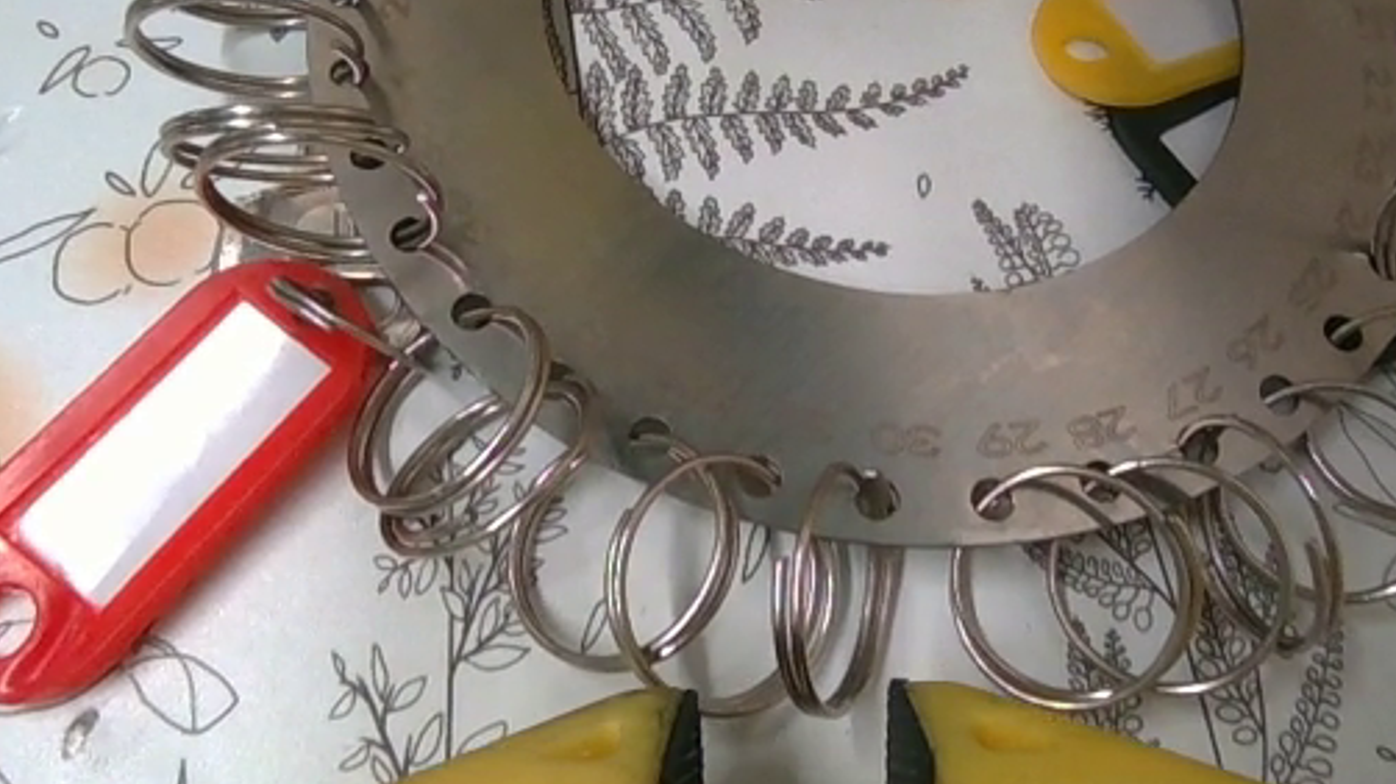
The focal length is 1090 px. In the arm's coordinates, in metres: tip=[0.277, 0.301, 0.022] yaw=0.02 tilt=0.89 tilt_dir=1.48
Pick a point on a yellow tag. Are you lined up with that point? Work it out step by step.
Yellow tag: at (1144, 31)
Where the gripper would land if it went straight down: (784, 746)
Offset right in the picture: about 0.048 m
Offset up in the picture: about 0.085 m
Picture right, in the arm's axes = (cos(yaw), sin(yaw)) = (cos(0.02), sin(0.02)) = (1.000, 0.020)
Picture up, in the arm's axes = (-sin(yaw), cos(yaw)) = (-0.020, 1.000)
Move = offset right * picture right + offset up * picture up = 0.048 * (1.000, 0.020) + 0.085 * (-0.020, 1.000) = (0.046, 0.086) m
Target = tip + move = (0.277, 0.301) + (0.046, 0.086) = (0.323, 0.387) m
Length of the move = sqrt(0.046^2 + 0.086^2) = 0.098 m
Lined up (within 0.02 m)? 0.098 >= 0.02, so no
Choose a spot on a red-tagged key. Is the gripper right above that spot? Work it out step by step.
Red-tagged key: at (104, 518)
Where the gripper would land if it went straight down: (784, 746)
Offset right in the picture: about -0.065 m
Offset up in the picture: about 0.020 m
Picture right, in the arm's axes = (cos(yaw), sin(yaw)) = (cos(0.02), sin(0.02)) = (1.000, 0.020)
Picture up, in the arm's axes = (-sin(yaw), cos(yaw)) = (-0.020, 1.000)
Move = offset right * picture right + offset up * picture up = -0.065 * (1.000, 0.020) + 0.020 * (-0.020, 1.000) = (-0.065, 0.019) m
Target = tip + move = (0.277, 0.301) + (-0.065, 0.019) = (0.212, 0.320) m
Length of the move = sqrt((-0.065)^2 + 0.019^2) = 0.068 m
Lined up (within 0.02 m)? 0.068 >= 0.02, so no
